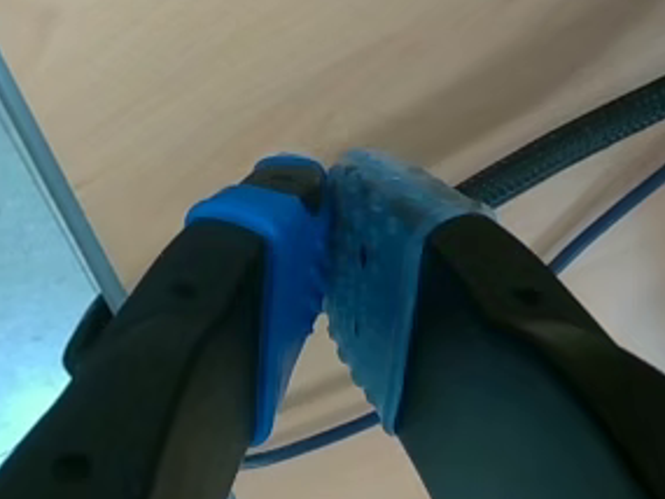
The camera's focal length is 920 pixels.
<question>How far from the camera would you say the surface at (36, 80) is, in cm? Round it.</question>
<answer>30 centimetres</answer>
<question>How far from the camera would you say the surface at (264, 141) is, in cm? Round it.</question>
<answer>33 centimetres</answer>
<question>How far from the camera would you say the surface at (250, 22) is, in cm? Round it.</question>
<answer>31 centimetres</answer>
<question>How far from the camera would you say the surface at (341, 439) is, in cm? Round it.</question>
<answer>36 centimetres</answer>
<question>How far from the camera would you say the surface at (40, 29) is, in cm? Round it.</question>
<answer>30 centimetres</answer>
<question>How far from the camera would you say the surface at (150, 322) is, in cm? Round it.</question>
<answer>9 centimetres</answer>
